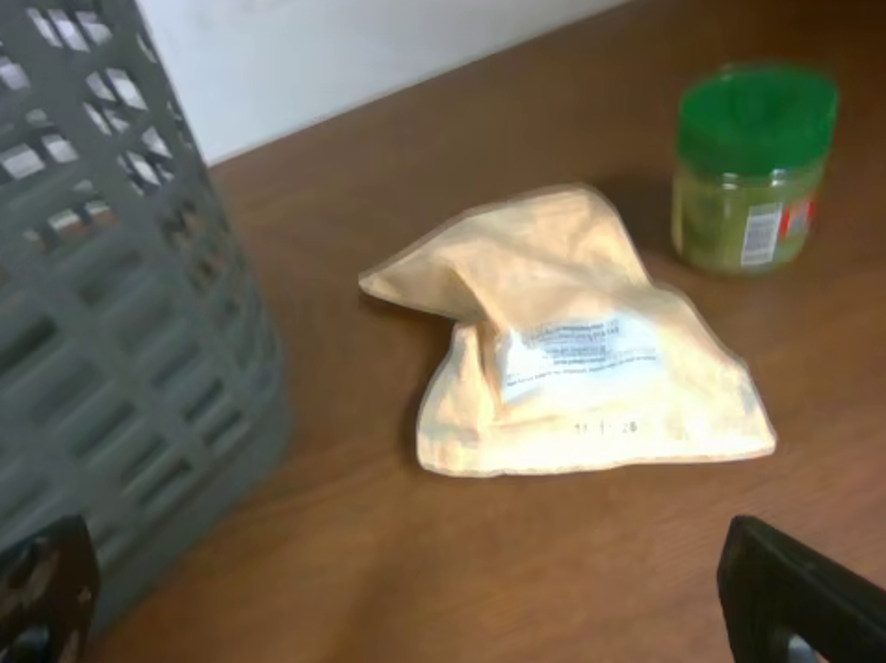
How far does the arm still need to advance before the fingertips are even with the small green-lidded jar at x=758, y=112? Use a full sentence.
Along where the gripper points, the separation between its tips and the small green-lidded jar at x=758, y=112 is 22.6 centimeters.

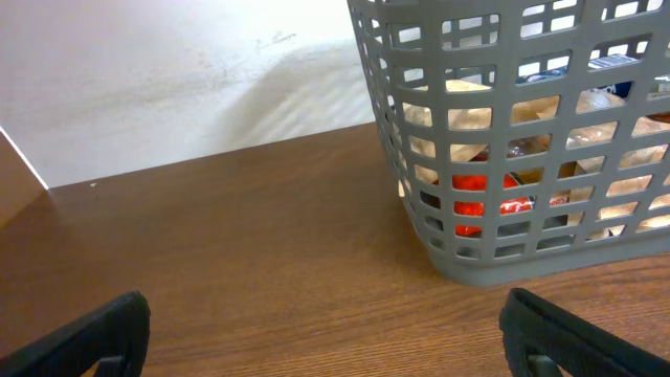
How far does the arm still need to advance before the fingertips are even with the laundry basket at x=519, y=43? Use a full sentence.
Along where the gripper points, the separation between its tips and the laundry basket at x=519, y=43 is 10.2 centimeters.

